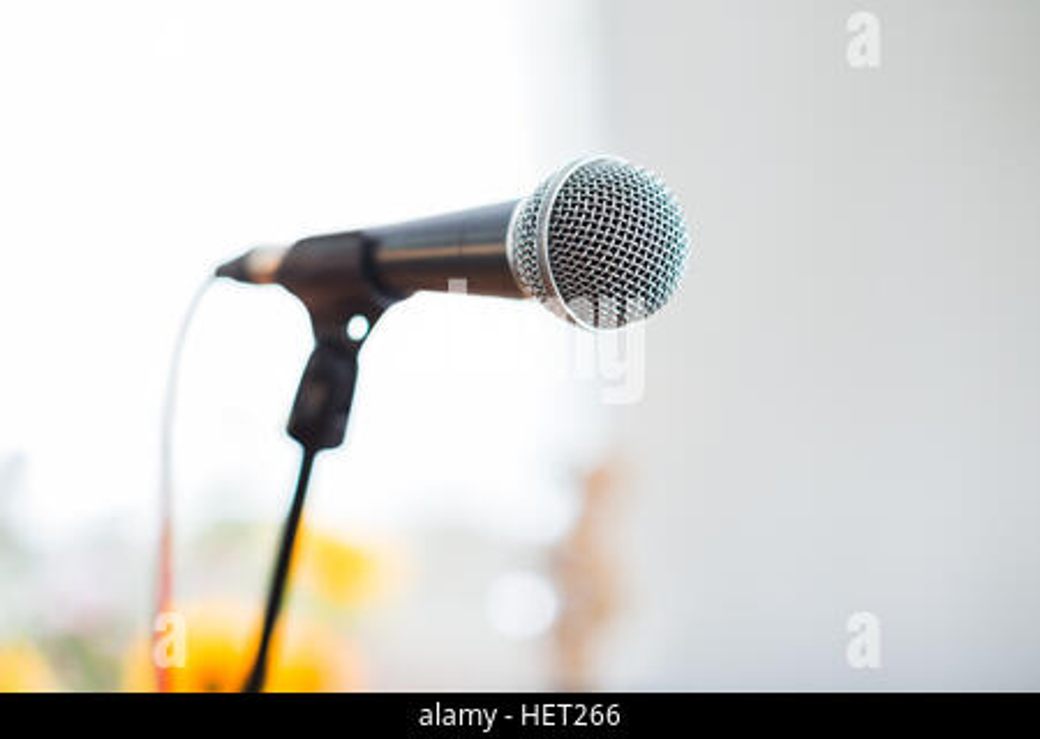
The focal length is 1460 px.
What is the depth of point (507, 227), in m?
0.447
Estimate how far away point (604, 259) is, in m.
0.430
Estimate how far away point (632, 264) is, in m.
0.432
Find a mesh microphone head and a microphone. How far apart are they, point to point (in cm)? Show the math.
Mesh microphone head: at (599, 243), depth ≈ 43.0 cm
Microphone: at (509, 250), depth ≈ 44.5 cm
Gap across the image ≈ 2.7 cm
Depth gap = 44.5 - 43.0 = 1.5 cm
Straight-line distance = sqrt(gap across the image^2 + depth gap^2) = sqrt(2.7^2 + 1.5^2) = 3.1 cm
